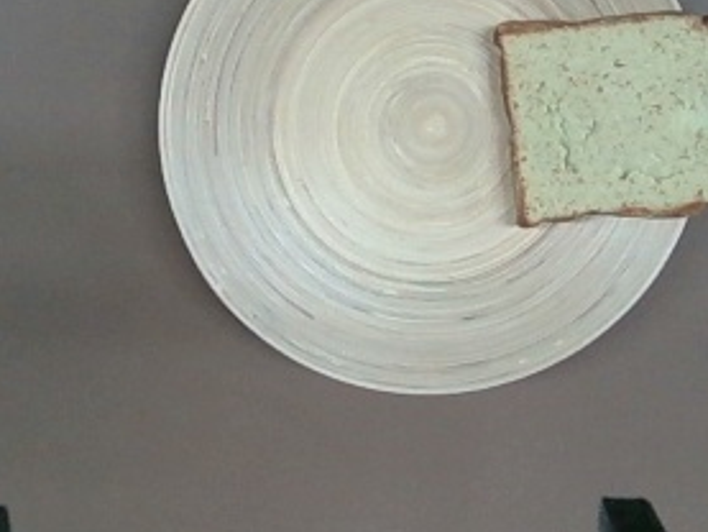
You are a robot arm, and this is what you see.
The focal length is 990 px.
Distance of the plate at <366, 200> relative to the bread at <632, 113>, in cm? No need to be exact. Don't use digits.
Sixteen centimetres.
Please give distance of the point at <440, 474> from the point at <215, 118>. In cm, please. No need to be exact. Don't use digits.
Twenty-six centimetres.
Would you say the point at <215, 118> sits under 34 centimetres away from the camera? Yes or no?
No.
